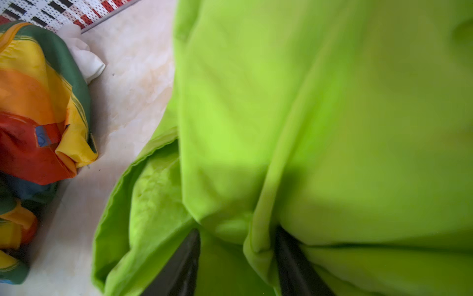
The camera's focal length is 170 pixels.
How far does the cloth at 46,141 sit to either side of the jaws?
Approximately 9.6 in left.
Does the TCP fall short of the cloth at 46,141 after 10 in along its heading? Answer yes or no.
no
